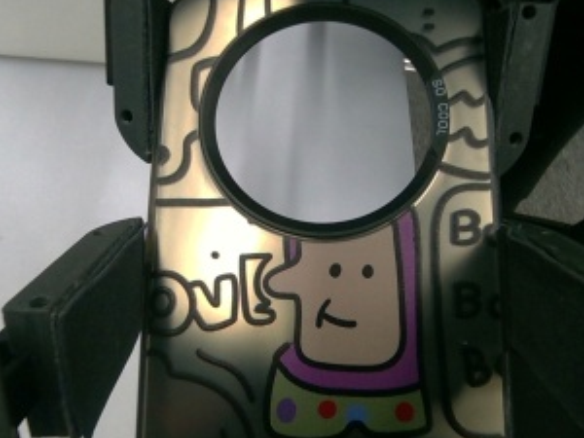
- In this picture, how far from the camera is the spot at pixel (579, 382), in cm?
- It's roughly 6.3 cm from the lens.
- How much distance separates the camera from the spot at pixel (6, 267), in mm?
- It's 182 mm away.
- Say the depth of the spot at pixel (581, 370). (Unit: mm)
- It's roughly 63 mm from the lens.
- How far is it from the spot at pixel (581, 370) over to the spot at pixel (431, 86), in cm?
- ~6.0 cm
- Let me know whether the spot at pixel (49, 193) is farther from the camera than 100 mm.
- yes
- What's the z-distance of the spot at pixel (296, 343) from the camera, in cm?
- Estimated at 8.3 cm.
